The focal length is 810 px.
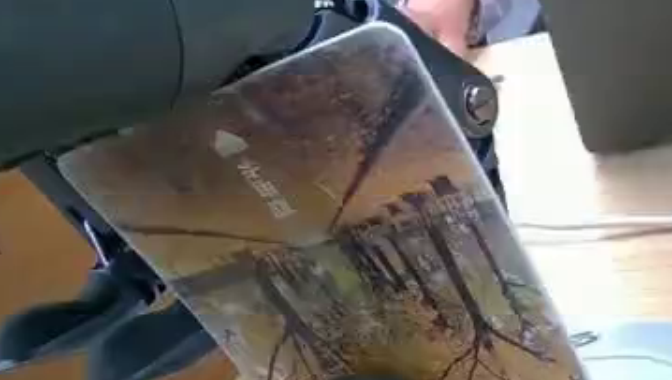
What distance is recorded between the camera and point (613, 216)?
0.849ft

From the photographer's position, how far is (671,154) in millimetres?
282

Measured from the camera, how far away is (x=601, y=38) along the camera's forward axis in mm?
263

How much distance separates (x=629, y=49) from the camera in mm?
264

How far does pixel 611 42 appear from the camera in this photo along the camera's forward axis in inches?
10.37
